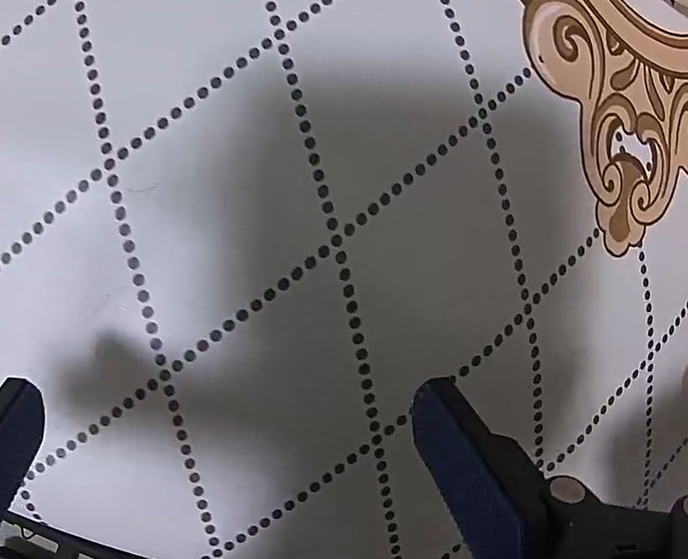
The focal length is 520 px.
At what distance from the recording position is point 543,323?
178 millimetres

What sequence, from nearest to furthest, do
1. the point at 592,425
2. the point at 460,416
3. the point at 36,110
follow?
the point at 460,416 → the point at 36,110 → the point at 592,425

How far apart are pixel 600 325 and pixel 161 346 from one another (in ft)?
0.526

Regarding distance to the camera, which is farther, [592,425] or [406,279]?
[592,425]

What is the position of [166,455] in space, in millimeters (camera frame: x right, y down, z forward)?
(-55, 58, 154)

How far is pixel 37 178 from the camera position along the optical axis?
0.452 feet

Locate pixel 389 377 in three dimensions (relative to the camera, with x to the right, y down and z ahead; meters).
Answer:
(0.016, 0.032, 0.167)

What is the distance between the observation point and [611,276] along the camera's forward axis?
0.184m

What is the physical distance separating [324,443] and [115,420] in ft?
0.223

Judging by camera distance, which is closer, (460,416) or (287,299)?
(460,416)

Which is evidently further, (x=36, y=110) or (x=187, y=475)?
(x=187, y=475)

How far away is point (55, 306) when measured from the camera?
14.3 centimetres

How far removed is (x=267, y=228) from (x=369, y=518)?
10.8cm

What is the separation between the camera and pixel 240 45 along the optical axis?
14.8 centimetres

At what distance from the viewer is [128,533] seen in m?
0.154

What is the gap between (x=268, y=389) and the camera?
159 millimetres

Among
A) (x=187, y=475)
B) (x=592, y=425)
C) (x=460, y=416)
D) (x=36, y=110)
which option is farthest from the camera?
(x=592, y=425)

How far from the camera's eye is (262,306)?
15.6 cm

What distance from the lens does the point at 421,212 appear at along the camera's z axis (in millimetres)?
164

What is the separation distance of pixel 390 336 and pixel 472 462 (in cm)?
7.5

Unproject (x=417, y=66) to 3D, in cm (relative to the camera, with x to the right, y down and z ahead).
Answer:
(2.7, -6.9, 16.0)

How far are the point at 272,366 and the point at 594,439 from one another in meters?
0.137

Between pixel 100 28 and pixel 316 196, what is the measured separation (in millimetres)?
89
